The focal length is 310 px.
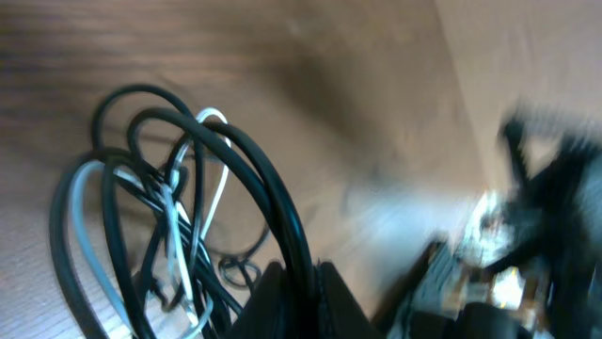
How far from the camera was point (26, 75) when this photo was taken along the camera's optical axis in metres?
0.22

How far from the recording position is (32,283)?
205 mm

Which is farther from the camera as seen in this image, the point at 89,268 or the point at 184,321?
the point at 184,321

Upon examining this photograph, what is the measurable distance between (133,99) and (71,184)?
0.09m

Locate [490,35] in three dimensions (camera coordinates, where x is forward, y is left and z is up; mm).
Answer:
(719, -444, 320)

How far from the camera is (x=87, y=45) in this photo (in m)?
0.24

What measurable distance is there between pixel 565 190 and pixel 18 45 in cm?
40.3

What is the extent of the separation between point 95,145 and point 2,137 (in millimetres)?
53

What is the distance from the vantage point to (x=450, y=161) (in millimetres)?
689

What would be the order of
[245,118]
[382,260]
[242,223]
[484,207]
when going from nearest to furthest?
[242,223], [245,118], [382,260], [484,207]

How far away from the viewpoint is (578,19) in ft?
2.03

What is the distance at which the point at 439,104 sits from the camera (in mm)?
695

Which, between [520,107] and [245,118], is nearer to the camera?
[245,118]

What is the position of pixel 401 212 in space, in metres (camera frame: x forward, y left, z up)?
(0.526, -0.168, -0.073)

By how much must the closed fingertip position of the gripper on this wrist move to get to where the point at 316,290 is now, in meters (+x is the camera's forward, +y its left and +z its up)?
(-0.013, -0.004, 0.001)

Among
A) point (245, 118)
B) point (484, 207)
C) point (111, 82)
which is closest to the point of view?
point (111, 82)

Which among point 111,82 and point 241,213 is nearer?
point 111,82

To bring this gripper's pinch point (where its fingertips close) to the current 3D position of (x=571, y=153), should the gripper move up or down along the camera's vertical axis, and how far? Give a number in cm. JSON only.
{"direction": "up", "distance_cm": 4.5}

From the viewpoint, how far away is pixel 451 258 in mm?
579

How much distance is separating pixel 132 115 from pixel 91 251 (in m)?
0.11

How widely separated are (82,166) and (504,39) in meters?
0.85

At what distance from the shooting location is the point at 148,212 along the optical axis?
25.9 cm

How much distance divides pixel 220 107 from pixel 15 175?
0.17 meters

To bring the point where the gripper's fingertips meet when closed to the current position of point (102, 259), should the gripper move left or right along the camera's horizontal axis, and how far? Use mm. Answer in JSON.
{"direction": "left", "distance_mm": 155}

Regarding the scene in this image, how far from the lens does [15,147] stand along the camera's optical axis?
20.9cm

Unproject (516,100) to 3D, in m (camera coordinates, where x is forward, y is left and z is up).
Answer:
(0.743, -0.523, 0.171)

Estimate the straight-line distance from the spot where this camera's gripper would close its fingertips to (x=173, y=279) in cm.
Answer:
20.6
